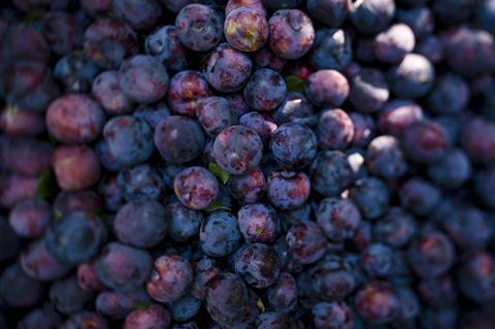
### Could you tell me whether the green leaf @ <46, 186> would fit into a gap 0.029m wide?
yes

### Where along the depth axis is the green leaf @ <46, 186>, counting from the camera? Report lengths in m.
0.47m

